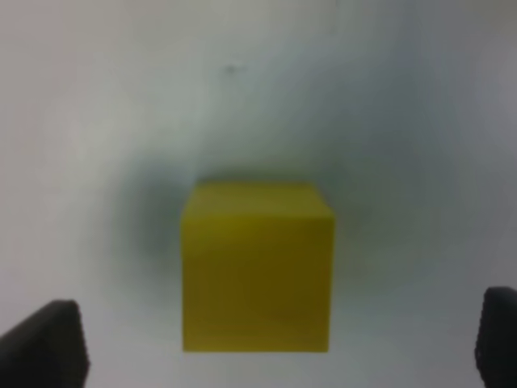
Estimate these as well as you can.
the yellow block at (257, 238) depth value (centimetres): 12.7
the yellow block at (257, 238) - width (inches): 1.5
